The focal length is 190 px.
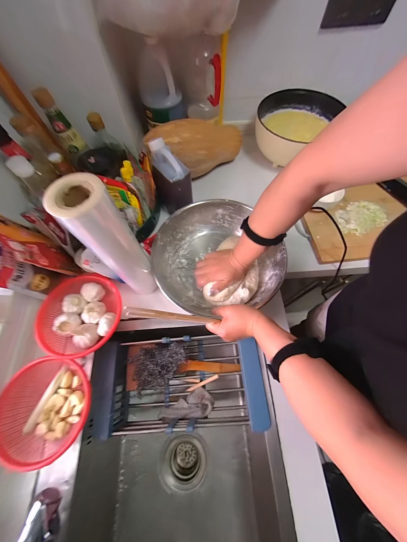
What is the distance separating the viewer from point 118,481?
48.1cm

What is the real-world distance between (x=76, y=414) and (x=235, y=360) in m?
0.358

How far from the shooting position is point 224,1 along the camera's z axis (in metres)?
0.381

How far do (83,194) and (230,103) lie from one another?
2.139 ft

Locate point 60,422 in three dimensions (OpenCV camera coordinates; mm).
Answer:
(-277, 293, 375)

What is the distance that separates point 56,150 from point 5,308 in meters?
0.376

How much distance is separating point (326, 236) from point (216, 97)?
504 millimetres

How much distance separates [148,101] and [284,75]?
42.7cm

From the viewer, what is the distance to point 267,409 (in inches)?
15.72

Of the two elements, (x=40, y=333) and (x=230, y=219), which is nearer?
(x=40, y=333)

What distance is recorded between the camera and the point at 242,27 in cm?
48.7

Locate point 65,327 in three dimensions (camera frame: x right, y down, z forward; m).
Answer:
(-0.305, 0.124, 0.427)

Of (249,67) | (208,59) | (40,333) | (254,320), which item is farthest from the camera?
(249,67)

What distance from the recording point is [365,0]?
18.71 inches

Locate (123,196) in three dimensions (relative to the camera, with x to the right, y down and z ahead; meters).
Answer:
(-0.180, -0.167, 0.434)

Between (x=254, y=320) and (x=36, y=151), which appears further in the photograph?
(x=36, y=151)

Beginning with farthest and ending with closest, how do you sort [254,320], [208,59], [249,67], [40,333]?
[249,67], [208,59], [40,333], [254,320]

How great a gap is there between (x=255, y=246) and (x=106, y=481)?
66.9 cm

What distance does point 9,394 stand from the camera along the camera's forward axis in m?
0.368

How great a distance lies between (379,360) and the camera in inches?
7.64

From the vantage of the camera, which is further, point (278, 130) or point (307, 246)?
point (278, 130)

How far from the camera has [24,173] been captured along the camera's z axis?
13.68 inches

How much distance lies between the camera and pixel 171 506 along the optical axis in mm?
458
